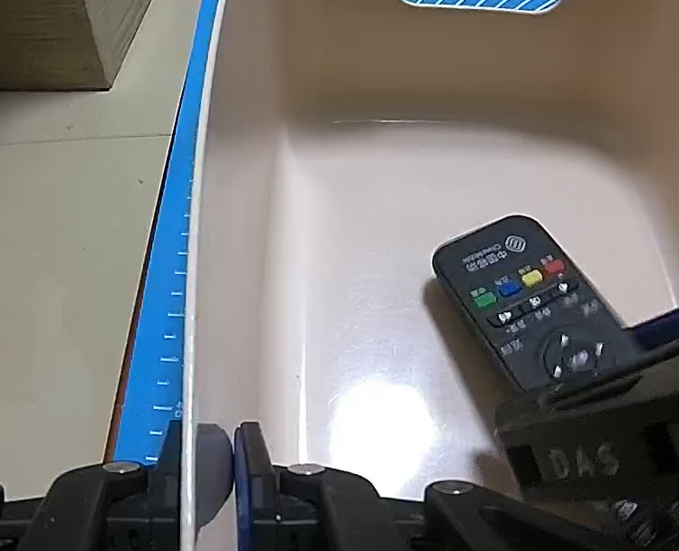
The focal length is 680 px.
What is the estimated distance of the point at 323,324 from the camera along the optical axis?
251 millimetres

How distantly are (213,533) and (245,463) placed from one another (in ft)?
0.047

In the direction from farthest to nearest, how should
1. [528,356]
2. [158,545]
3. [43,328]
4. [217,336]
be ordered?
[43,328] → [528,356] → [217,336] → [158,545]

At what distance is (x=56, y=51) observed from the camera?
2.992 ft

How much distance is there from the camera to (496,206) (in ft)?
0.951

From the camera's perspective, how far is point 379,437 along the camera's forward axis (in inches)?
8.94

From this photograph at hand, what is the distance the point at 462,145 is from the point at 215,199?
0.597 feet

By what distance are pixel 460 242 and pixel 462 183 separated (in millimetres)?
56

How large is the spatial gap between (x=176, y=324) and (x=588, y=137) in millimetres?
213

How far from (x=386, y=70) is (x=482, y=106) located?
5.1 cm

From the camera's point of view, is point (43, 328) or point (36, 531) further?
point (43, 328)

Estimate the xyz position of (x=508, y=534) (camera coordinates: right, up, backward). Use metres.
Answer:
(0.023, -0.033, -0.082)

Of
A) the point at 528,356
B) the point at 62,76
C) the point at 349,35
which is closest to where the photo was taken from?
the point at 528,356

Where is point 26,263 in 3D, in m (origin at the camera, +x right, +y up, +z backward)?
(-0.399, 0.016, -0.801)

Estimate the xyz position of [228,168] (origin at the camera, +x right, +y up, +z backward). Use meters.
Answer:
(-0.030, 0.029, -0.181)

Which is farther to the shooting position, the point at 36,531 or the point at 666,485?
the point at 666,485

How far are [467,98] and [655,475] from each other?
0.223 m

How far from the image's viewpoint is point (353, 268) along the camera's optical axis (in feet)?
0.874

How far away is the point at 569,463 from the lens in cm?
14.8

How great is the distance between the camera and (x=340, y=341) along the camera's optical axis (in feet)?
0.812

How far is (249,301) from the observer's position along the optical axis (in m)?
0.208

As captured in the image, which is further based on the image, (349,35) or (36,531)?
(349,35)

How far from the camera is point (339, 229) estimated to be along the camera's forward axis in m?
0.277
